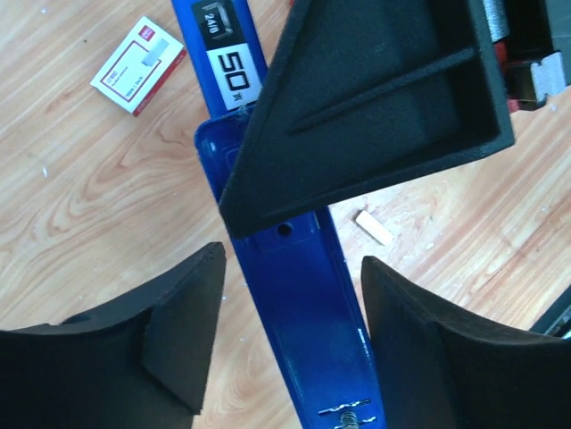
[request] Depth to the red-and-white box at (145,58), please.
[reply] 27.3 centimeters
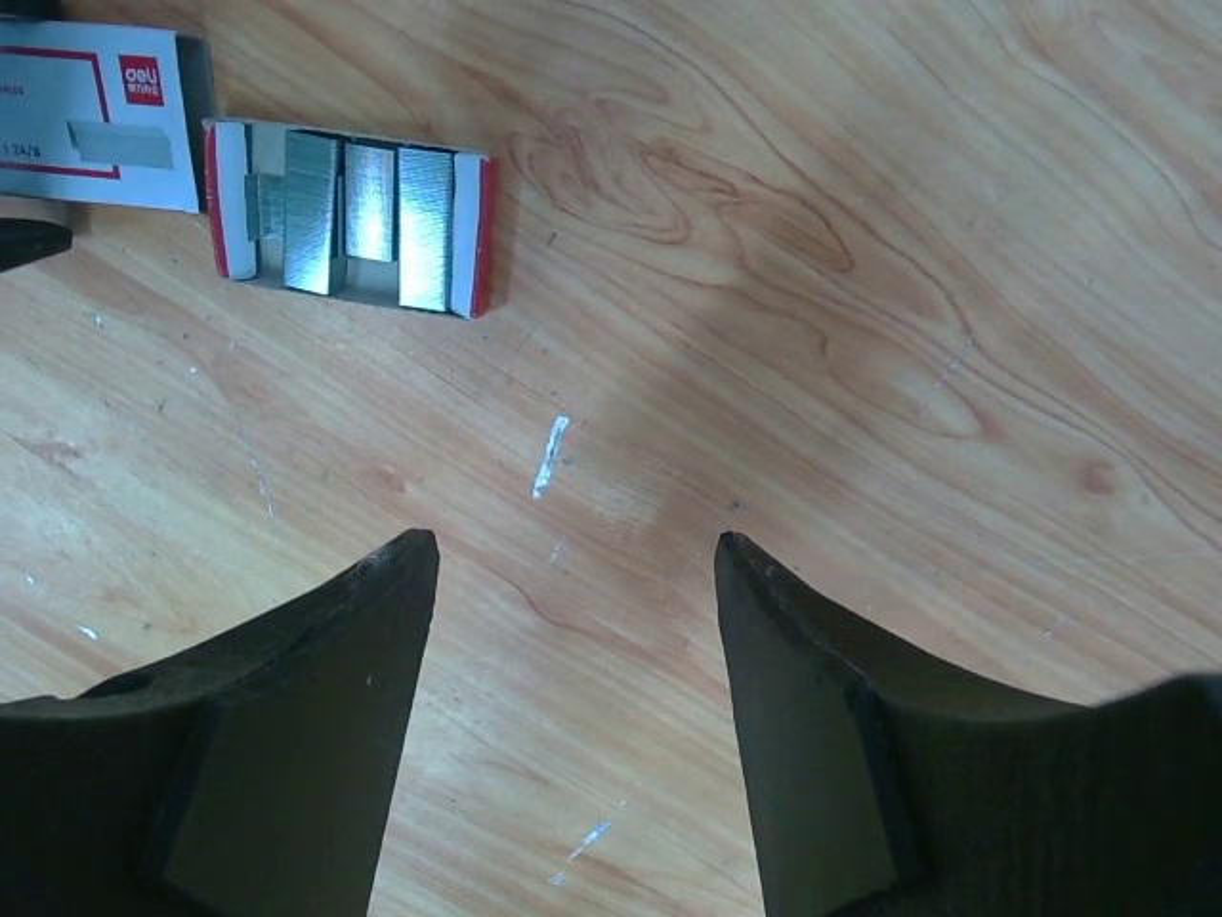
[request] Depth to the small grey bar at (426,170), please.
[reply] 16.8 centimeters
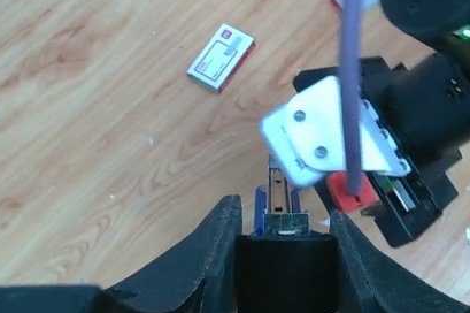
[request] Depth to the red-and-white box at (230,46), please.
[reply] 46.7 centimeters
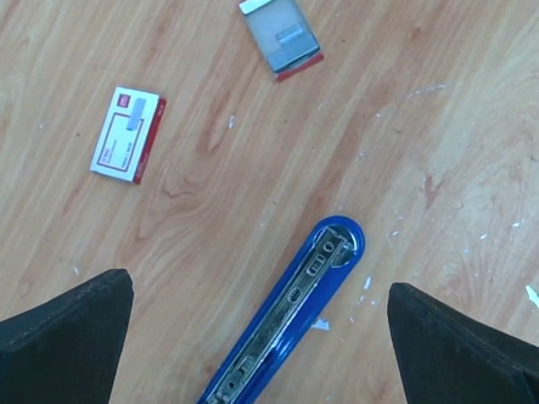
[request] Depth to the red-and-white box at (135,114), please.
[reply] 36.0 centimeters
